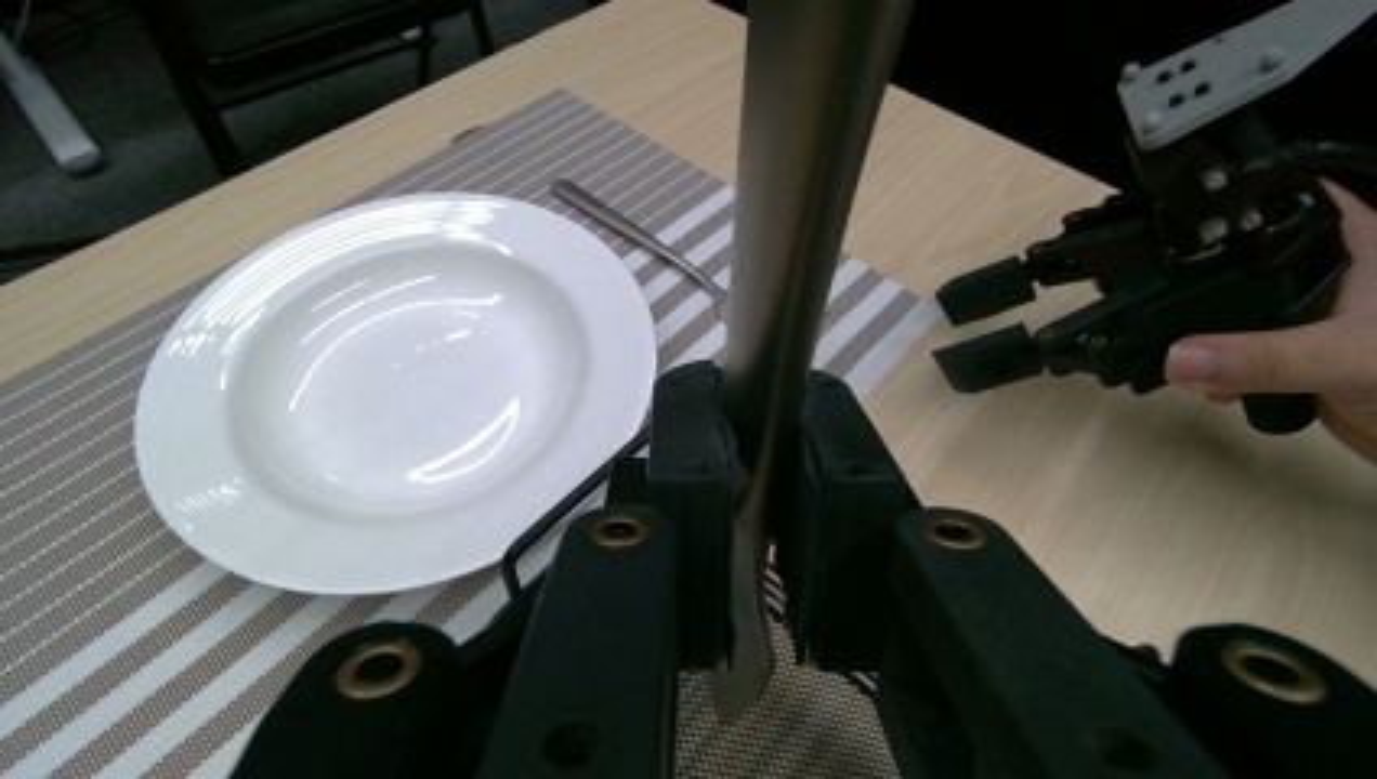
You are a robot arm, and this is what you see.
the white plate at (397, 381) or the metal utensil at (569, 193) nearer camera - The white plate.
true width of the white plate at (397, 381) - 209 mm.
